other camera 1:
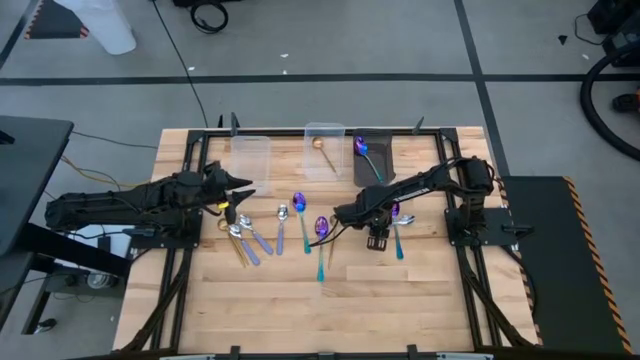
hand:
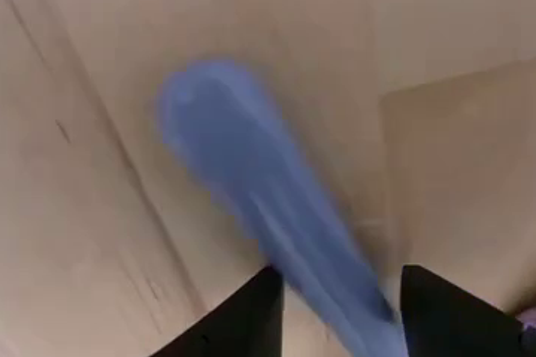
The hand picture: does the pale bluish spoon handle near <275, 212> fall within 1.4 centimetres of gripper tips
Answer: no
